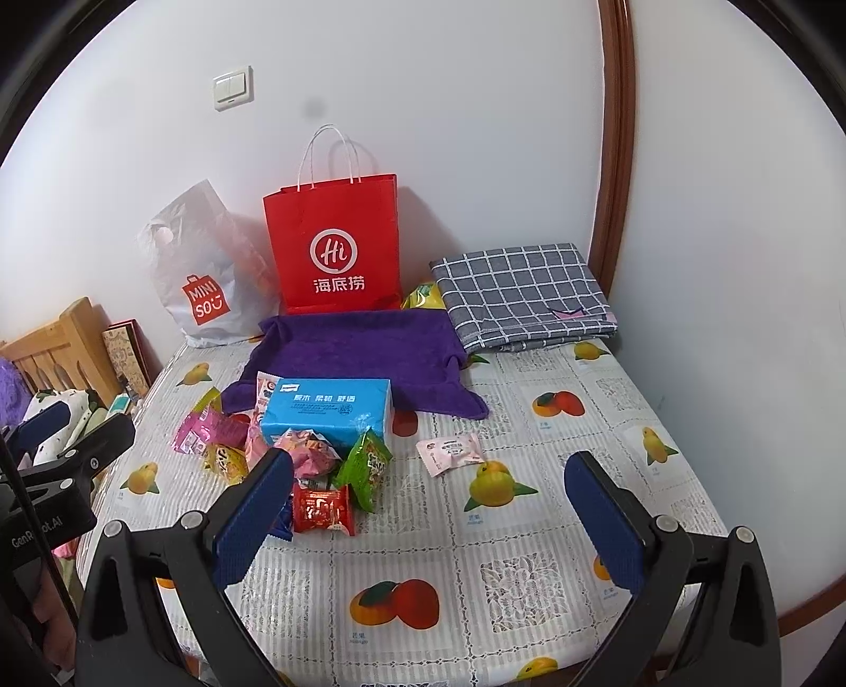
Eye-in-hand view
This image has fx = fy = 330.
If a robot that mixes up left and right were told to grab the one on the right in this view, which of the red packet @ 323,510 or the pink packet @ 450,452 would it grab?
the red packet

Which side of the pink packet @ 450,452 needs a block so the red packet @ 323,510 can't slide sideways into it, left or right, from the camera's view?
left

